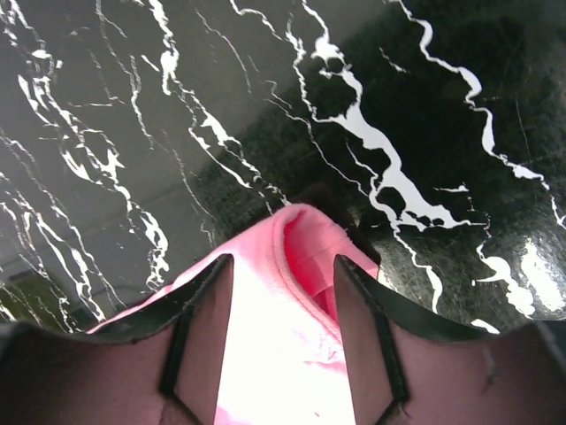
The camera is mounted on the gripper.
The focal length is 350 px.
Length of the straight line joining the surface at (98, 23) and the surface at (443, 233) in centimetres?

~19.7 centimeters

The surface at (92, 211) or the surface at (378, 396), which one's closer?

the surface at (378, 396)

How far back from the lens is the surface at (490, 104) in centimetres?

~11.6 centimeters

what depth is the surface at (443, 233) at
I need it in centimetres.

~14.0 centimeters

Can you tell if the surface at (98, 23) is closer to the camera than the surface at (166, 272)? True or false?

true

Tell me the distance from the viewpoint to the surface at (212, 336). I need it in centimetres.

~10.6 centimeters

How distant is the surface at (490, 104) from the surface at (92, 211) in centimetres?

~24.8 centimeters

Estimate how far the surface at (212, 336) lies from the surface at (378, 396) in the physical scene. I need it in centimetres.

~5.2 centimeters

